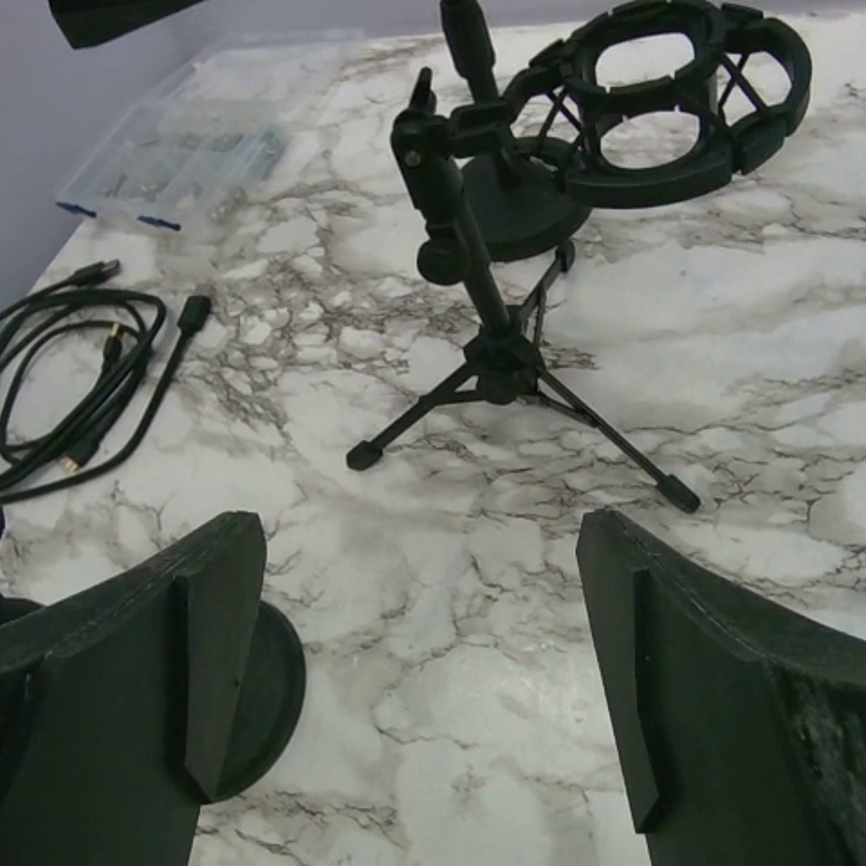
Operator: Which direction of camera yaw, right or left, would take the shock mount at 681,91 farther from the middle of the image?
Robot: left
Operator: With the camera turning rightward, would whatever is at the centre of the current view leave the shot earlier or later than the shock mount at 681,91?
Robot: earlier
